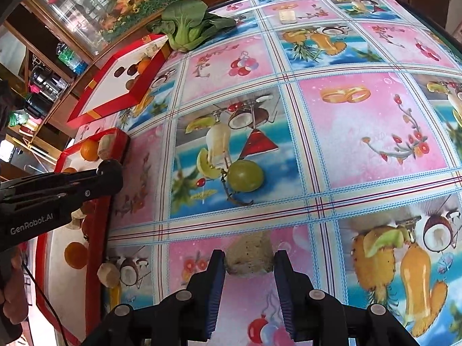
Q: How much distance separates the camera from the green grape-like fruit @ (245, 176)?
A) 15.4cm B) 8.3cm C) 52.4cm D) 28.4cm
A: A
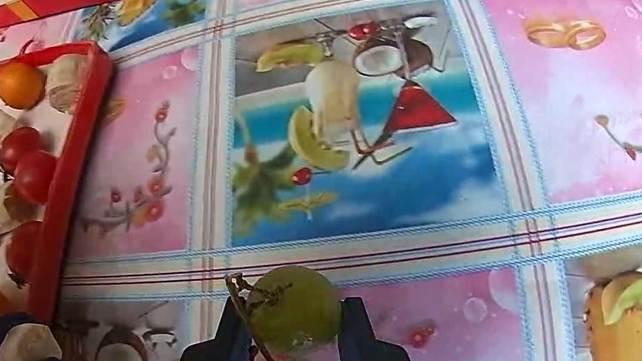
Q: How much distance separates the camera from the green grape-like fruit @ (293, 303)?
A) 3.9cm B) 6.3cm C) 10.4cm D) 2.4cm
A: C
